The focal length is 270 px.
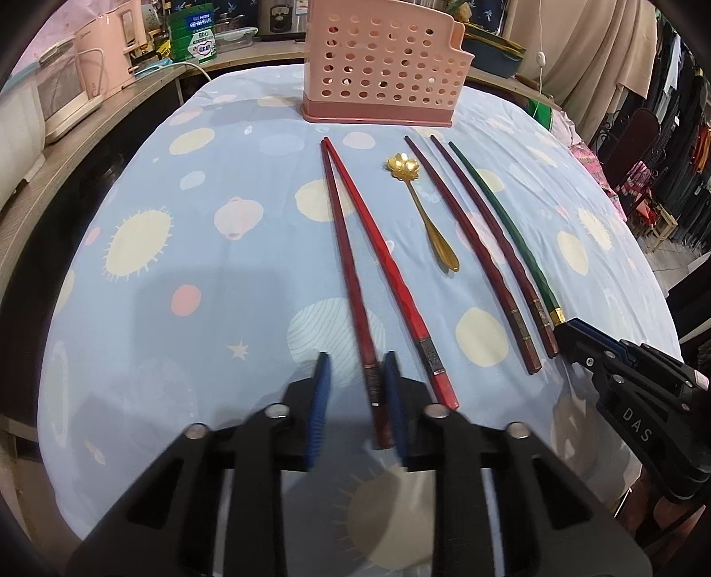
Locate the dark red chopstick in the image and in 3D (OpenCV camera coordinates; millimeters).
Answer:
[350,275], at (-3, -7, 151)

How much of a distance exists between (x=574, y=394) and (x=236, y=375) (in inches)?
7.82

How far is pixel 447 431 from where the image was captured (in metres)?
0.068

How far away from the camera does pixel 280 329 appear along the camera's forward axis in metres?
0.132

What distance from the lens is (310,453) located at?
0.067m

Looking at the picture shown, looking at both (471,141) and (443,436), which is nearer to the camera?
(443,436)

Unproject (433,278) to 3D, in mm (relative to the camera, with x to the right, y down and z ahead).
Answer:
(46, -6, 158)

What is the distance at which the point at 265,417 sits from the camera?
0.073 metres

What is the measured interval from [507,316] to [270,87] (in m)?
0.410

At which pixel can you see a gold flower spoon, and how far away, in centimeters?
(420, 208), 18.9 centimeters

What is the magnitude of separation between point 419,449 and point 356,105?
0.293 metres

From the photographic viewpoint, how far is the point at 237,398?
11.1 cm

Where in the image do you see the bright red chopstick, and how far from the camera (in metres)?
(391, 275), 0.153 metres

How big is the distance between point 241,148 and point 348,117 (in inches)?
4.58

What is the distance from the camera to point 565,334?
13.3cm

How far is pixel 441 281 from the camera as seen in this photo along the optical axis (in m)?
0.157

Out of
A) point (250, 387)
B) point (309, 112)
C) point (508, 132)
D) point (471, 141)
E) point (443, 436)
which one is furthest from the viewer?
point (508, 132)

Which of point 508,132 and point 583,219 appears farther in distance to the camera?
point 508,132

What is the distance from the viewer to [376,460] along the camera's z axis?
0.104 m

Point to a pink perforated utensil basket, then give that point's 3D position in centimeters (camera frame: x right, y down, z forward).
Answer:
(381,75), at (2.5, -21.3, 21.2)

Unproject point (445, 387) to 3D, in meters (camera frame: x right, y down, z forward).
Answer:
(0.043, 0.048, 0.122)
